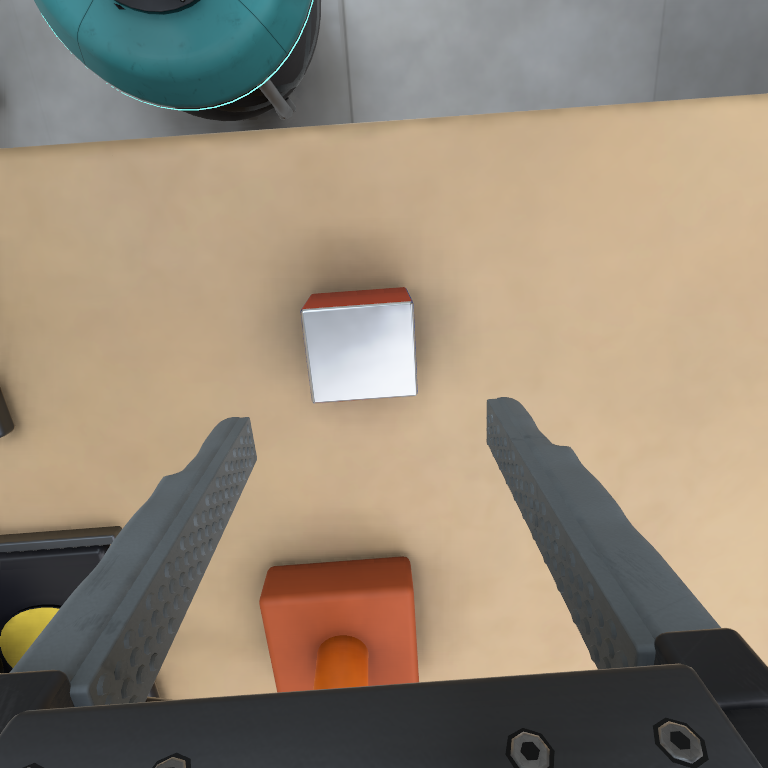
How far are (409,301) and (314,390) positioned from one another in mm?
66

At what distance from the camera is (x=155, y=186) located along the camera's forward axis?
0.250 m

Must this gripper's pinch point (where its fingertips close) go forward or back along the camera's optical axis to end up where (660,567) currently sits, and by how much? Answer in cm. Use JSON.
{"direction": "back", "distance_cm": 8.3}

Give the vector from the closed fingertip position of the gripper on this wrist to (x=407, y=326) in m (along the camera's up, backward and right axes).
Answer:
(0.044, -0.066, 0.016)

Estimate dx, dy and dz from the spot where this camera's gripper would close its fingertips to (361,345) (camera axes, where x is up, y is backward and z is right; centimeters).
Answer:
(3.5, -6.9, -0.6)

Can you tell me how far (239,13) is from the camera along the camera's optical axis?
55.8cm

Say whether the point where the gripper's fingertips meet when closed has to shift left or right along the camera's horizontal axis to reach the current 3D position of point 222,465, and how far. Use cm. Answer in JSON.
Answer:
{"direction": "left", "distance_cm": 4.0}

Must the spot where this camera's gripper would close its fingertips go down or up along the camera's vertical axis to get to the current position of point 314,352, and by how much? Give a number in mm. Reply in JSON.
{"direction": "up", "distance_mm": 31}

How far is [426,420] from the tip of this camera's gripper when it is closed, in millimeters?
138

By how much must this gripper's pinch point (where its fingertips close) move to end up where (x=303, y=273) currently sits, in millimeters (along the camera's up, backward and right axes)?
(78, -100, -40)

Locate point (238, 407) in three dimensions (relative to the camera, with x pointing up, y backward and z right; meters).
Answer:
(-0.014, -0.294, -0.089)

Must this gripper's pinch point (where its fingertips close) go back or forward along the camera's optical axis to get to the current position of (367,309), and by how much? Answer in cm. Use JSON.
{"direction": "forward", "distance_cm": 6.3}

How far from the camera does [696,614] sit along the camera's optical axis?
75 millimetres

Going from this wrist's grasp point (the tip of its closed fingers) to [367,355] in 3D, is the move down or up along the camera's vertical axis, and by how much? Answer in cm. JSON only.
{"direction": "up", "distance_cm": 3.0}

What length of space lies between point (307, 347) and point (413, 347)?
5.2cm

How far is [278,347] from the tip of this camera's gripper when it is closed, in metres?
0.133

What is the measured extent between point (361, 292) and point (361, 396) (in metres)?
0.059

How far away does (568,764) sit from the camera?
47 millimetres

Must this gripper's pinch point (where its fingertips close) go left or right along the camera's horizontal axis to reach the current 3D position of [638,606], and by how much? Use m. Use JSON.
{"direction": "right", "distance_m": 0.046}

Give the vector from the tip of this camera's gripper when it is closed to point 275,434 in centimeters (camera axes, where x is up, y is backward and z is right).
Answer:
(-1.6, -13.4, -6.3)
